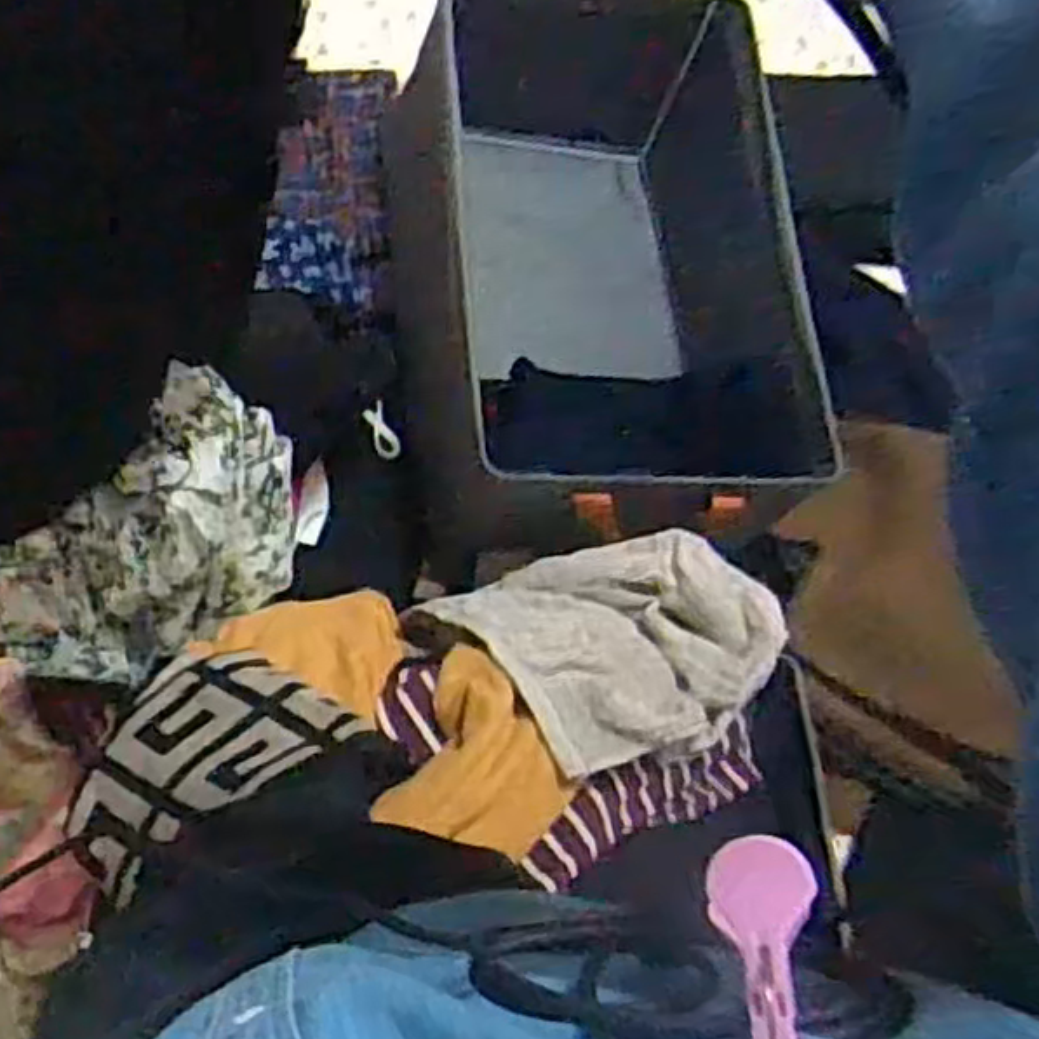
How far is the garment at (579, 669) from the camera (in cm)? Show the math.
Edges: (410, 612), (787, 640)
Real span ≈ 25.9 cm
Span in the image = √((787 − 410)² + (640 − 612)²) = 378 px
Focal length ≈ 1180 px
Depth = focal length × real span / span in the image = 1180 × 25.9 / 378 = 80.9 cm
